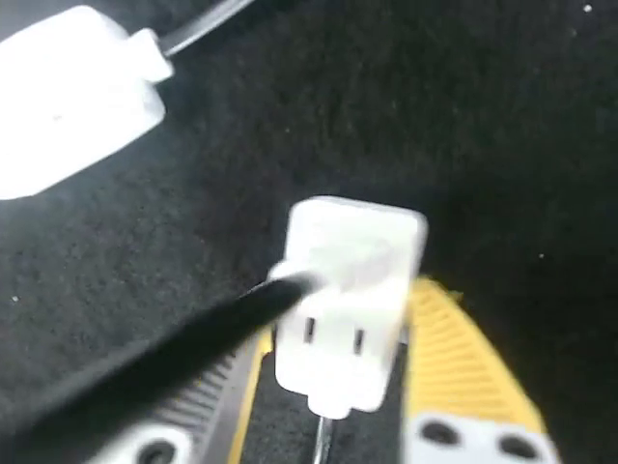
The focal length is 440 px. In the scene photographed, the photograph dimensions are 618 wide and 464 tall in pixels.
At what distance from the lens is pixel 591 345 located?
0.388 feet

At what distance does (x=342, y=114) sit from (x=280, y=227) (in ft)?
0.11

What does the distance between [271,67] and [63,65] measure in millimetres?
50

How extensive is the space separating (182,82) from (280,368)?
0.262 feet

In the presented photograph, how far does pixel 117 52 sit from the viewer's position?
0.349ft

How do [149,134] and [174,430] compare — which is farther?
[149,134]

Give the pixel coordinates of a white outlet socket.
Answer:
(349, 291)

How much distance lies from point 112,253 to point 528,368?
122 millimetres

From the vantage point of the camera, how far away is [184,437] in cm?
7.2

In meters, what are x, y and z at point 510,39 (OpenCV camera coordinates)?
(0.051, -0.045, 0.107)

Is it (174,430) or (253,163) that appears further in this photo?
(253,163)

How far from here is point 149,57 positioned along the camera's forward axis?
0.11 metres

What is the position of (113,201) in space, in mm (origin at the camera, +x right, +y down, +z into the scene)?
(-53, -7, 127)

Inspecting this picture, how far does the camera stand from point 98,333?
0.14m

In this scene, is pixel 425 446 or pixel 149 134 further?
pixel 149 134

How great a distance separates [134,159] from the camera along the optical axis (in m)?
0.12

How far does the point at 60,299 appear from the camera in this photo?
5.29 inches

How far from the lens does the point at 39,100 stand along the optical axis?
0.349 feet
